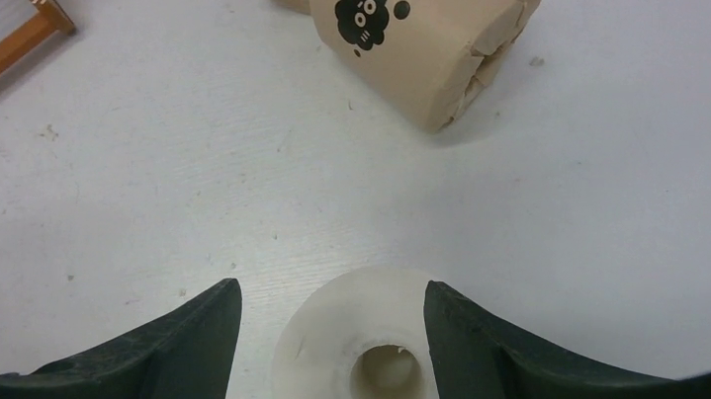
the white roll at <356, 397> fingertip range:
3in
